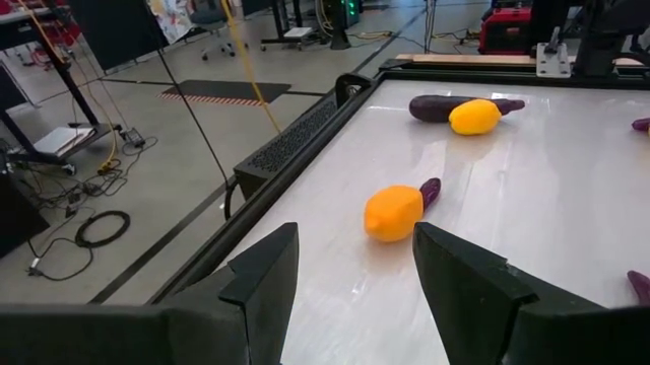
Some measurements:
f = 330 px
i need the depth for the surface at (297, 112)
Report lengths in meters.
Answer:
2.74 meters
depth of the surface at (603, 31)
Report lengths in meters.
Answer:
0.50 meters
The surface at (182, 90) or the surface at (240, 52), farther from camera?
Answer:
The surface at (240, 52)
Between the surface at (215, 160) and the surface at (150, 151), which is nearer the lens?
Answer:
The surface at (215, 160)
depth of the surface at (110, 125)
Report lengths in meters.
Answer:
2.72 meters
